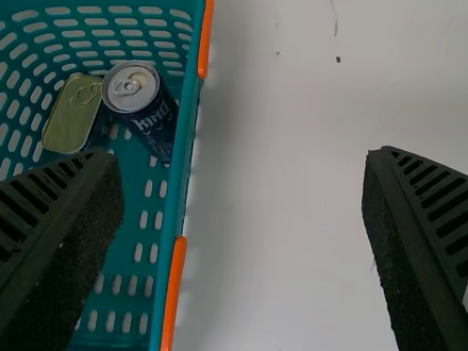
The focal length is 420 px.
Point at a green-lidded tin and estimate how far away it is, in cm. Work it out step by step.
Position in the image: (72, 116)
Endpoints: (53, 105), (107, 128)
Size in the image = √((107 - 53)² + (128 - 105)²) = 59 px
Real size ≈ 6.9 cm
Depth = focal length × real size / size in the image = 420 × 6.9 / 59 = 49.1 cm
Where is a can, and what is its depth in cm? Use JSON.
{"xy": [133, 87], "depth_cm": 37.7}
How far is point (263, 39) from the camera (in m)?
0.408
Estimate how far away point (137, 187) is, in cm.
50.1
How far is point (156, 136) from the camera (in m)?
0.420
